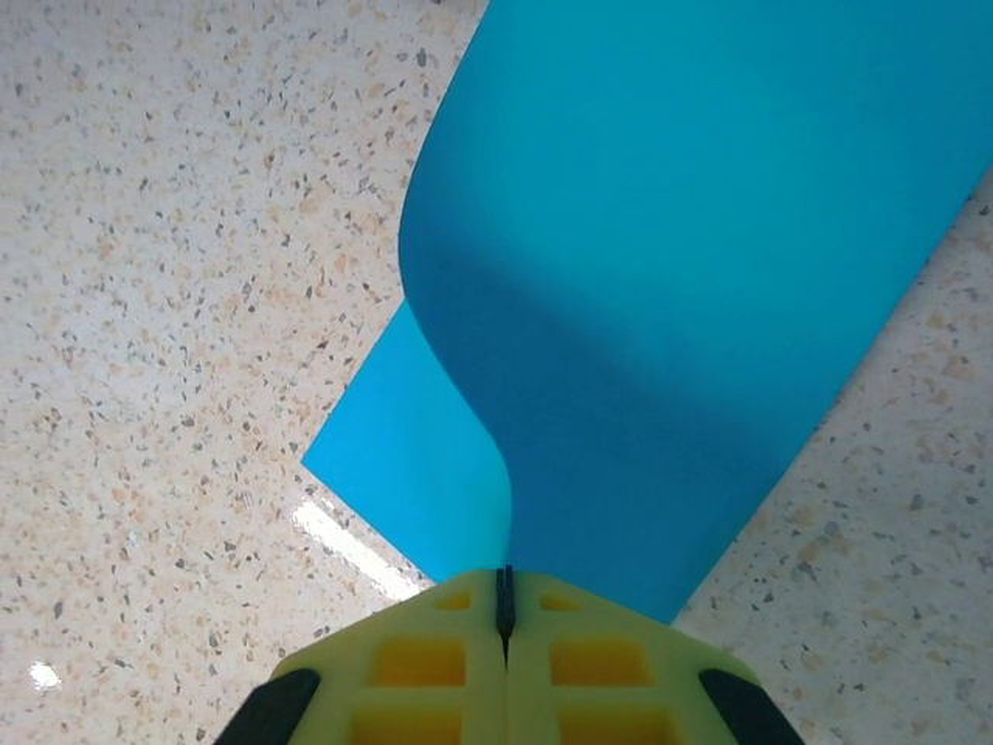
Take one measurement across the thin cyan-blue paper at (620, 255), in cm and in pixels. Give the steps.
True size ≈ 11.1 cm
Endpoints: (413, 178), (866, 347)
Apparent size = √((866 - 413)² + (347 - 178)²) = 483 px
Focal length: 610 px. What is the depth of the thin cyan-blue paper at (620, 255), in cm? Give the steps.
Depth = focal length · true size / apparent size = 610 · 11.1 / 483 = 14.0 cm
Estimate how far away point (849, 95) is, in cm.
12.3
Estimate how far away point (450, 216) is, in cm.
15.2
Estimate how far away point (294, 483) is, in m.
0.160
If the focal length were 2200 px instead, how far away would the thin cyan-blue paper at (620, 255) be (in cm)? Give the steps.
Depth = focal length · true size / apparent size = 2200 · 11.1 / 483 = 50.6 cm
